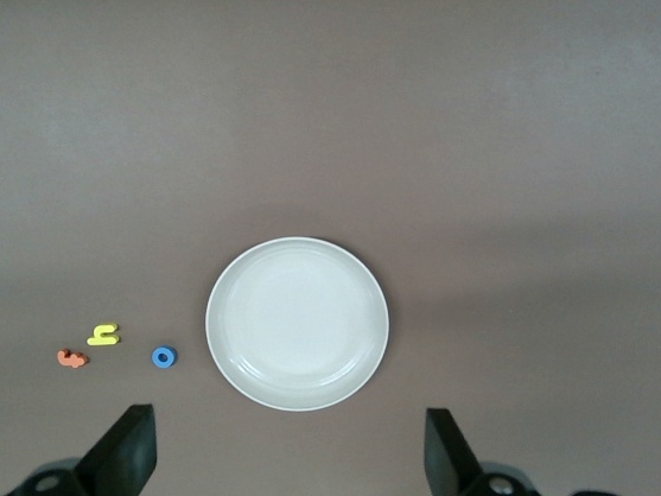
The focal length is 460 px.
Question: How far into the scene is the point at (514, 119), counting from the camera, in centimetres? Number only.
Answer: 48.1

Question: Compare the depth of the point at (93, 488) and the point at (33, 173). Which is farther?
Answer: point at (33, 173)

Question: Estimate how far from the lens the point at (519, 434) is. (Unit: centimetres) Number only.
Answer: 54.6

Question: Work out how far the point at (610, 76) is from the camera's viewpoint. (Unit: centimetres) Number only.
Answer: 47.4

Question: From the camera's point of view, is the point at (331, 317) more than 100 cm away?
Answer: nope

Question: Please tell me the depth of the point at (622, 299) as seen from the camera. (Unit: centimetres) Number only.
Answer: 51.6

